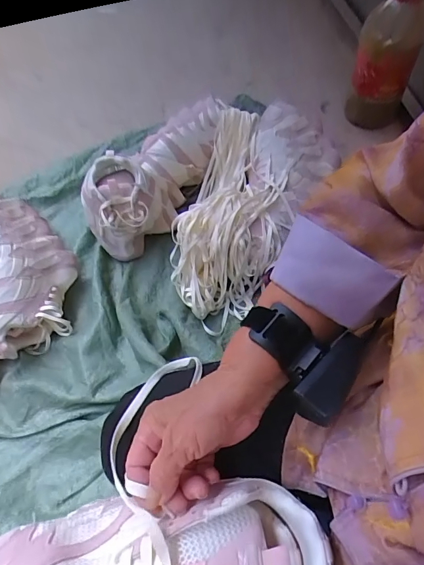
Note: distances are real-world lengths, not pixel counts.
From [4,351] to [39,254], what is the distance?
0.21 meters

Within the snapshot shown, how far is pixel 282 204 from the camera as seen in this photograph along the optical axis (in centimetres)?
84.3

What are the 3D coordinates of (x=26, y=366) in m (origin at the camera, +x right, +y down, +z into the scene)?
(-0.374, 0.173, 0.812)

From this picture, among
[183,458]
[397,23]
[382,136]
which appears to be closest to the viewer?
[183,458]

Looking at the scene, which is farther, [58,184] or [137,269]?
[58,184]

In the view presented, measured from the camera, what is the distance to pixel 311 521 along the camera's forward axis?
29.2cm

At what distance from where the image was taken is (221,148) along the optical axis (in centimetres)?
102.5

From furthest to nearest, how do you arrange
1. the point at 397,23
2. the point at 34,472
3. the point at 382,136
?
the point at 382,136
the point at 397,23
the point at 34,472

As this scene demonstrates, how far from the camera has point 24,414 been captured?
75.6 cm

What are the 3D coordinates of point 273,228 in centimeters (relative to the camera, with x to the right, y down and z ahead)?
(12.9, -11.0, 81.5)

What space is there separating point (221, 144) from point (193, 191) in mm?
138

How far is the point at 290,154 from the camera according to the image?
94.0 centimetres

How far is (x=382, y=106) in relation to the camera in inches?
47.89

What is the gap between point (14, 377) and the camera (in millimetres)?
784

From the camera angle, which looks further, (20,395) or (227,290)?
(227,290)

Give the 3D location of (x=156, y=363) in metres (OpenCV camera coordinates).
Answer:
(-0.099, 0.146, 0.701)

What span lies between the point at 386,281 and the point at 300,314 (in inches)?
2.57

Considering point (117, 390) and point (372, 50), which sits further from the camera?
point (372, 50)

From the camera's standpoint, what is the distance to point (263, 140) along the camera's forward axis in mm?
1000

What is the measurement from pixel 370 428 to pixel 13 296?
70.1cm

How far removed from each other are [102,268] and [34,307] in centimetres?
17.3

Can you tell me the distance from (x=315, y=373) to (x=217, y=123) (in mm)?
884

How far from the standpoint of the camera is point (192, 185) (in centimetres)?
109.8
